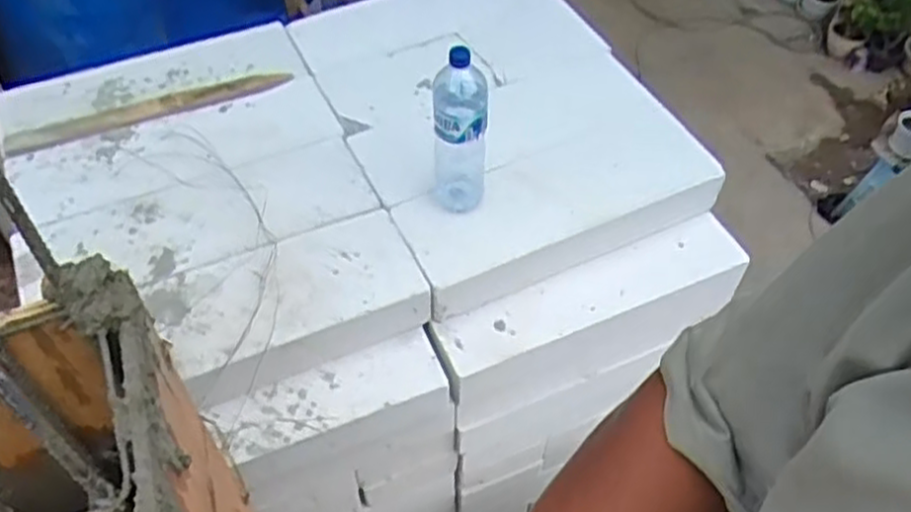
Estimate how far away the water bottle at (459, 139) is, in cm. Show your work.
Edges: (460, 44), (459, 213)
Real size: about 27.6 cm
Size in pixels = sqrt((460 - 459)^2 + (213 - 44)^2) = 169 px
Focal length: about 760 px
Distance = focal length * real size / size in pixels = 760 * 27.6 / 169 = 124.1 cm
